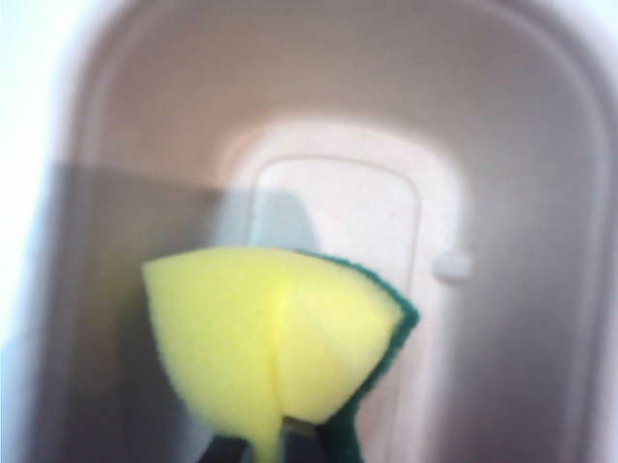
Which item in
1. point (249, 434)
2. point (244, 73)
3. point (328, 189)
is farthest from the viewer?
point (328, 189)

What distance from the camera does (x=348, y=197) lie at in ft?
0.42

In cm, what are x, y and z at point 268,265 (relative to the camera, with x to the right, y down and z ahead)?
(-1.0, 0.7, 9.2)

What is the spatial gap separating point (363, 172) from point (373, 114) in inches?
0.66

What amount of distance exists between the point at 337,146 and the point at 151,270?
6.6cm

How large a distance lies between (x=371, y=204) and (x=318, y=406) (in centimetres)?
6.4

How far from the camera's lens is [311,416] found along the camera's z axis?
84 millimetres

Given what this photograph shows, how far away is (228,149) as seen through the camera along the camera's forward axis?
4.90 inches

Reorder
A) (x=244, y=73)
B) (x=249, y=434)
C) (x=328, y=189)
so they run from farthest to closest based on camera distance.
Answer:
(x=328, y=189)
(x=244, y=73)
(x=249, y=434)

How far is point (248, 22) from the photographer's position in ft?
0.32

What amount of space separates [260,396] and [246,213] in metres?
0.06

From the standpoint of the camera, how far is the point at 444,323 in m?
0.13

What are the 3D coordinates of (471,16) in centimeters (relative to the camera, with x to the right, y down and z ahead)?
(3.3, -4.6, 9.3)

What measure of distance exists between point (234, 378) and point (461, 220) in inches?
3.15

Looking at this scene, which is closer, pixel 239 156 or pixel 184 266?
pixel 184 266

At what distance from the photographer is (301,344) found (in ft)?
0.28

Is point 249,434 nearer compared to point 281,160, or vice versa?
point 249,434

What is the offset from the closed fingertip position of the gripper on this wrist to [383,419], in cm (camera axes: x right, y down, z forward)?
(2.9, 1.6, 3.2)

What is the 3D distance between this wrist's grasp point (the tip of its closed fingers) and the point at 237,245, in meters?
0.05

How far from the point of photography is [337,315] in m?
0.09

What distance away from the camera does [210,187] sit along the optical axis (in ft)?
0.41

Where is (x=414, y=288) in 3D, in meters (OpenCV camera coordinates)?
(0.029, 0.017, 0.129)

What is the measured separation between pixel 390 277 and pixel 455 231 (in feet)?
0.08

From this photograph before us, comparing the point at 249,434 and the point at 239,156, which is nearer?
the point at 249,434

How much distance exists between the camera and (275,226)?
0.13 metres

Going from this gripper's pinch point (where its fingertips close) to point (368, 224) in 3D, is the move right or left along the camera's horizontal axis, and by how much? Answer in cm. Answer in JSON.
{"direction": "right", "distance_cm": 2.4}
